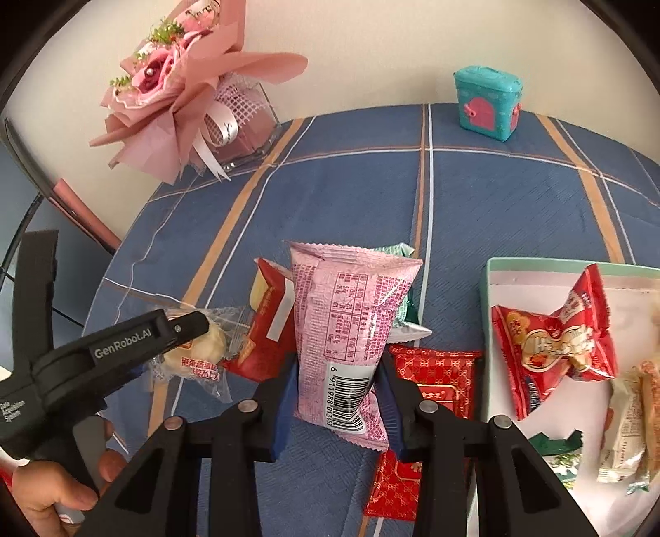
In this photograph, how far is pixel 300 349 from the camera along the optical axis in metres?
0.110

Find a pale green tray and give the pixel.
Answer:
(491, 289)

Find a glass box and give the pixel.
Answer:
(260, 129)

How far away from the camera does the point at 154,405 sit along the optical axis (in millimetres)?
199

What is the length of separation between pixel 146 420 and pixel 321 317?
256 mm

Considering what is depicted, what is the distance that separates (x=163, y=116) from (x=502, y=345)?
416mm

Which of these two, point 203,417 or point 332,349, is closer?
point 332,349

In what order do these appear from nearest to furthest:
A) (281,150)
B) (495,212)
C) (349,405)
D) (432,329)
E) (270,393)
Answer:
(270,393)
(349,405)
(432,329)
(495,212)
(281,150)

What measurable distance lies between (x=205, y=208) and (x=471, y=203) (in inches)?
13.83

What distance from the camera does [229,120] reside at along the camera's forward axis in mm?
235

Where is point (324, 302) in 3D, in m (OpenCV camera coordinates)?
(-0.004, 0.005, 0.103)

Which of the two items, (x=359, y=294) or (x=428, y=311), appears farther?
(x=428, y=311)

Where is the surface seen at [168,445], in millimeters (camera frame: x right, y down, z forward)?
(-47, 44, 51)

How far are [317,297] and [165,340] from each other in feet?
0.278

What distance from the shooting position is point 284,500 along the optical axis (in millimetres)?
131

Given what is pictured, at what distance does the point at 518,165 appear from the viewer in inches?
7.85

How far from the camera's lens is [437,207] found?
205mm

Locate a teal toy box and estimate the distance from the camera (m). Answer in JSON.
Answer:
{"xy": [487, 103], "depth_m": 0.196}

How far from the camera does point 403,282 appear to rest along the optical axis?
101 millimetres

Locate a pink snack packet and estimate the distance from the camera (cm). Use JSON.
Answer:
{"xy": [351, 322], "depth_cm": 9.9}

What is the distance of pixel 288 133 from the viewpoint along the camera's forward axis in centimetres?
37.4

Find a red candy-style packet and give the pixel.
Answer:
[557, 339]
